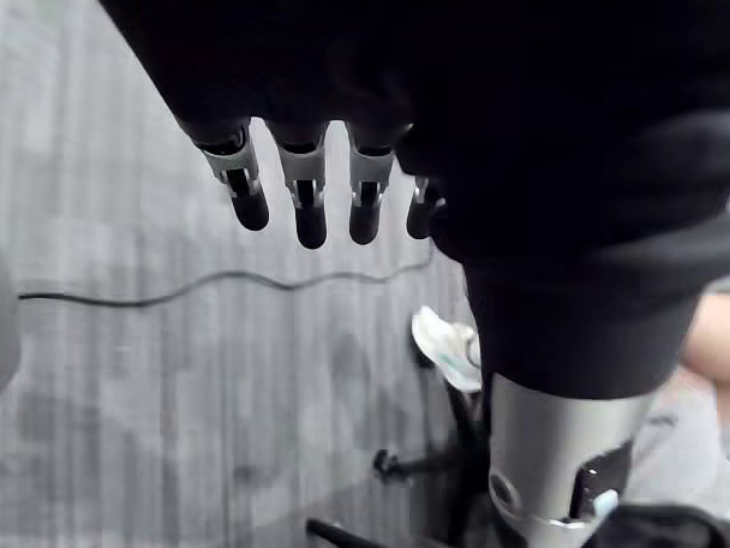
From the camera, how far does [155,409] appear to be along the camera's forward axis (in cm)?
63.6

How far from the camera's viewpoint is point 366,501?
0.944m

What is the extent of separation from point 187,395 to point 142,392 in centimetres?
7.5

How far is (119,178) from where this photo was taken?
63.6 centimetres

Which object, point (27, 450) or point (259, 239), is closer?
point (27, 450)

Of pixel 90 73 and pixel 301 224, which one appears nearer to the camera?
pixel 301 224

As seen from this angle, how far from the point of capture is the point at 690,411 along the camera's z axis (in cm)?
60.9

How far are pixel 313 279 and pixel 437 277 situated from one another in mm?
532

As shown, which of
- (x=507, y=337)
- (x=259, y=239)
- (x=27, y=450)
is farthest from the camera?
(x=259, y=239)

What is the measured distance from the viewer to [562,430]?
0.215 feet

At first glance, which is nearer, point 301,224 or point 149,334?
point 301,224

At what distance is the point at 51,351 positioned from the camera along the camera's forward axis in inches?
21.68

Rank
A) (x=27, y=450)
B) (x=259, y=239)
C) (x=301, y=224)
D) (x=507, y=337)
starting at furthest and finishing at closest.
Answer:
1. (x=259, y=239)
2. (x=27, y=450)
3. (x=301, y=224)
4. (x=507, y=337)

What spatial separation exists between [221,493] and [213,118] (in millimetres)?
802

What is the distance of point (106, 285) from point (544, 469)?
2.287 ft

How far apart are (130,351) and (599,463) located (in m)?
0.708

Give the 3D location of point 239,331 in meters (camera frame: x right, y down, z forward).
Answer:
(-0.257, 0.118, 0.752)

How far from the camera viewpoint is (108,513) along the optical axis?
57.6 centimetres

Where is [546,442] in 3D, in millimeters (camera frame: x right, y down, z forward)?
(42, 39, 81)

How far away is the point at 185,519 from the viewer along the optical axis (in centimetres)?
65.0

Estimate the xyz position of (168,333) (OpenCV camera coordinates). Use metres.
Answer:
(-0.351, 0.107, 0.663)

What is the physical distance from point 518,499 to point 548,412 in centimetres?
5.1

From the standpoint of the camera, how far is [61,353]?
1.834 feet
